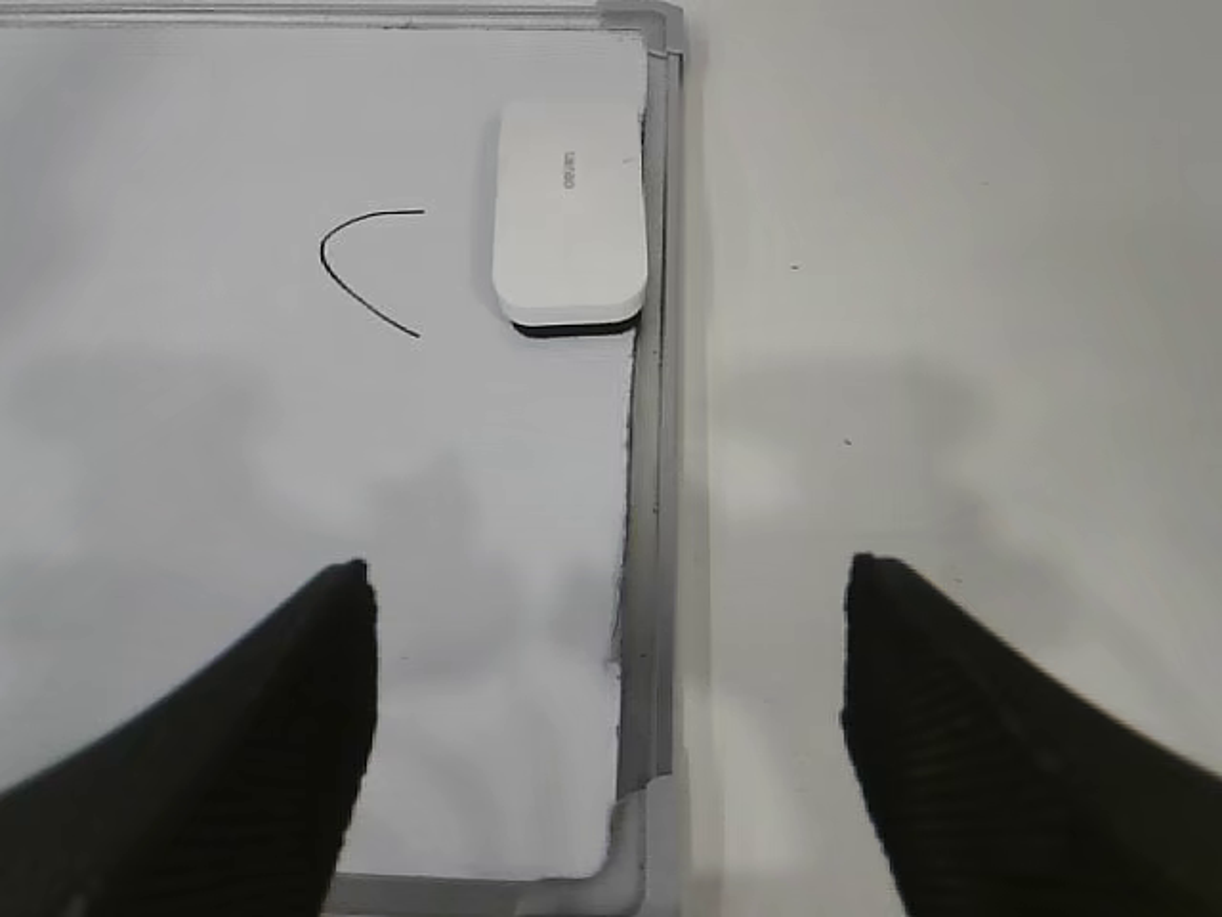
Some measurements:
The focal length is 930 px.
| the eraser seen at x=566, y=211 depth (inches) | 16 |
